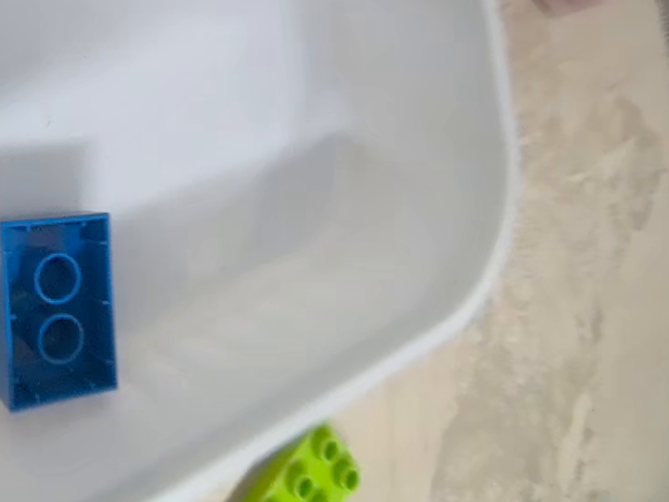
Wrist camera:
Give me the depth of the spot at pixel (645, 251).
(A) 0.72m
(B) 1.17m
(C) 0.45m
C
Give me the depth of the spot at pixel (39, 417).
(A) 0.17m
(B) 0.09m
A
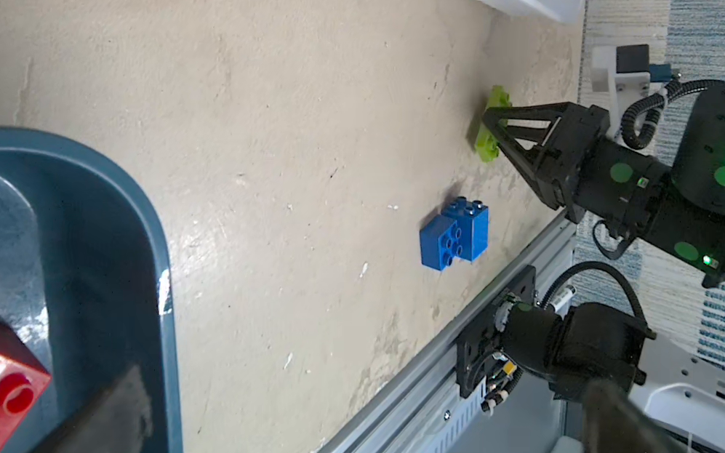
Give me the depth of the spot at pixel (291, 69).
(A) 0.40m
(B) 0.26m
B
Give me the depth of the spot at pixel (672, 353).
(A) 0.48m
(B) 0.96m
A
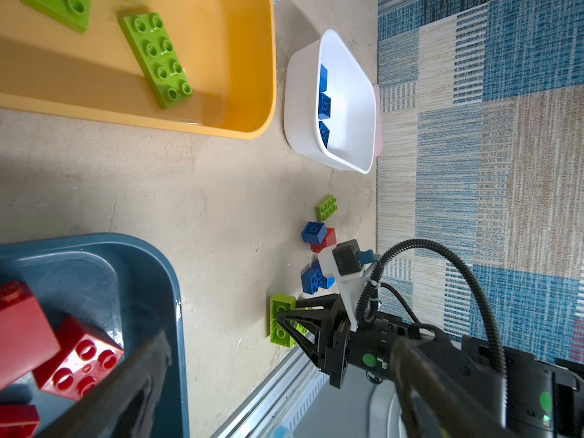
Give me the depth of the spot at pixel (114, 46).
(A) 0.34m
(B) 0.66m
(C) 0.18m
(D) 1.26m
C
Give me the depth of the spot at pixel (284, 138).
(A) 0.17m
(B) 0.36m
B
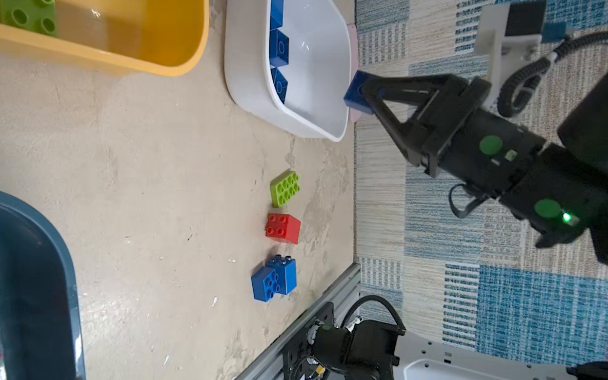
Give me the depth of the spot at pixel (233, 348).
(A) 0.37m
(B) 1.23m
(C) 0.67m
A
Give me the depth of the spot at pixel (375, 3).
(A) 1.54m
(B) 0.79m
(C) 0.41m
B
